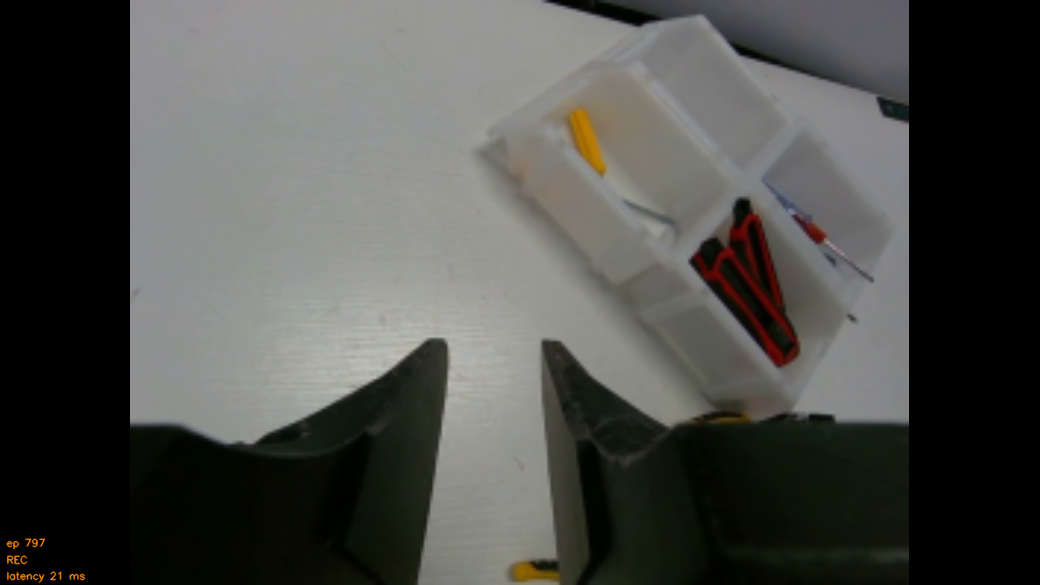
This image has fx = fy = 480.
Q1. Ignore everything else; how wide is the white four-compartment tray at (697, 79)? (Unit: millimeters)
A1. 332mm

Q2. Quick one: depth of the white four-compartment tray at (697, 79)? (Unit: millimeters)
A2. Estimated at 481mm.

